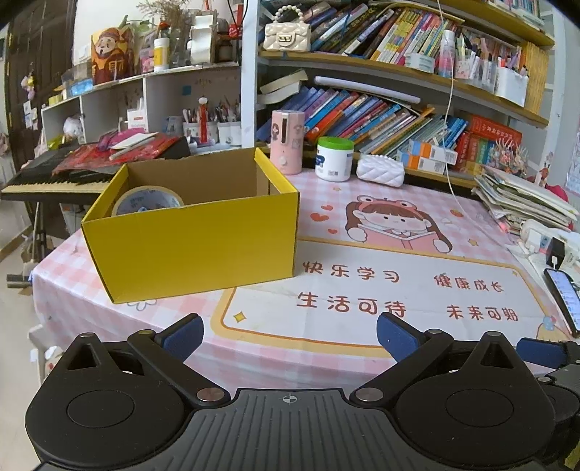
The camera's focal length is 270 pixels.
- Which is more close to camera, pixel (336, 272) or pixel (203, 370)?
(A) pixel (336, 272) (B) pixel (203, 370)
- B
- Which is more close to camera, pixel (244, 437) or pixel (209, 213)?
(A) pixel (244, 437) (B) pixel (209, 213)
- A
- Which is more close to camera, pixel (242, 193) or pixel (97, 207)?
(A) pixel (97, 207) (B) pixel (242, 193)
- A
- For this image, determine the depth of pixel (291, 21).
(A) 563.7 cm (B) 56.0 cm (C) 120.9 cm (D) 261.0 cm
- B
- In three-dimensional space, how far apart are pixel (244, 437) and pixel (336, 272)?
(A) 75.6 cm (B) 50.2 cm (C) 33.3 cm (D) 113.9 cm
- C
